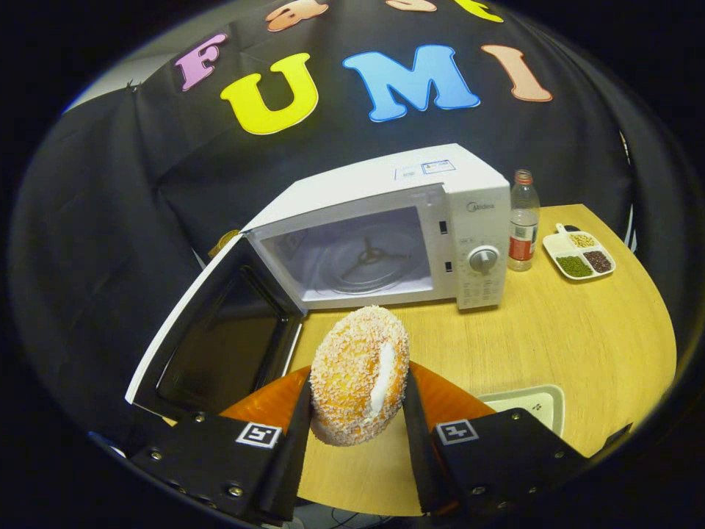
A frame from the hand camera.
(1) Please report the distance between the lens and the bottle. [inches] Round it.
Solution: 12
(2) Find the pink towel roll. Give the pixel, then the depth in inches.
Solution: not in the image
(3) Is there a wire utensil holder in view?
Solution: no
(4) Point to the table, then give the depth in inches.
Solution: column 544, row 331, 10 inches
